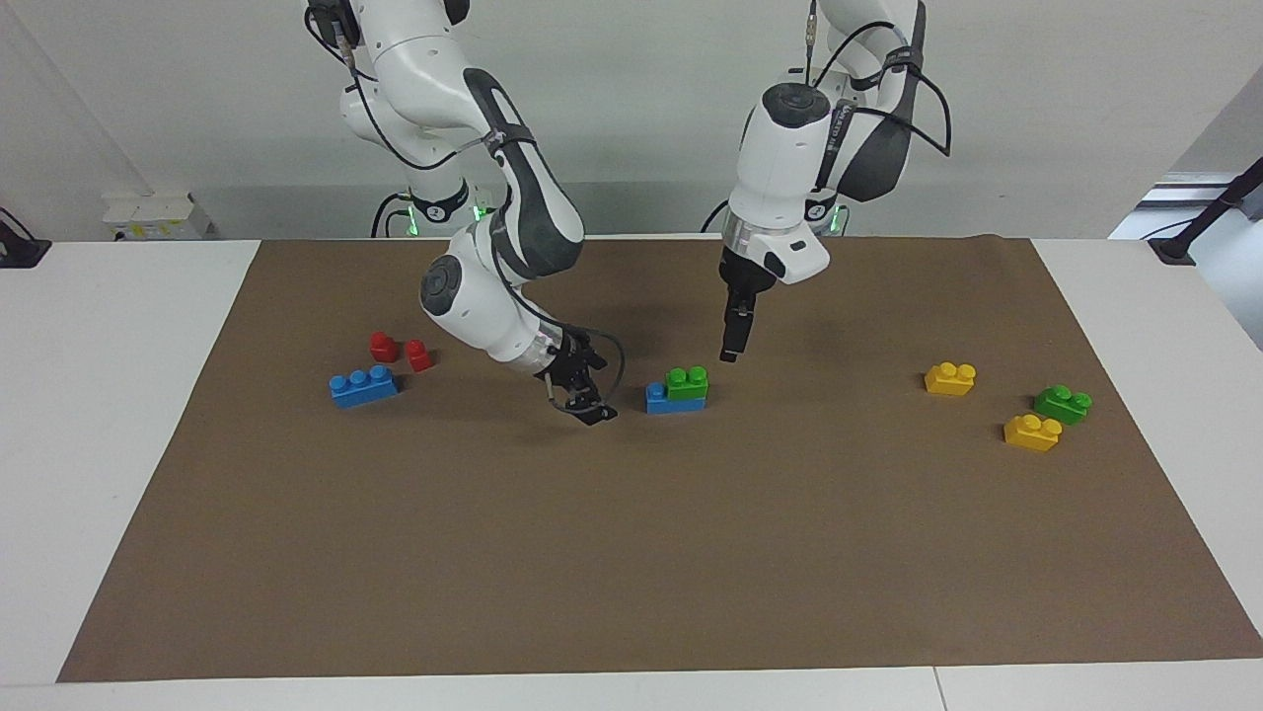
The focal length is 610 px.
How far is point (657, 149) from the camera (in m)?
1.828
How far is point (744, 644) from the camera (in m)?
0.801
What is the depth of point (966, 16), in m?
1.542
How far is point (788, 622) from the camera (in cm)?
82.0
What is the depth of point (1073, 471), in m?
0.963
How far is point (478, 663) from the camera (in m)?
0.785
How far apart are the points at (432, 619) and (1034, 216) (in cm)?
228.6
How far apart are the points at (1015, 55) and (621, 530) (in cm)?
166.2
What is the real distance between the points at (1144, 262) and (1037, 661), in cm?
91.0
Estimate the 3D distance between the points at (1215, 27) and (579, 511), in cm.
206.3
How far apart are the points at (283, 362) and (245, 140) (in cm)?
105.2
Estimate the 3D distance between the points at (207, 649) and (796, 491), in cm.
83.7
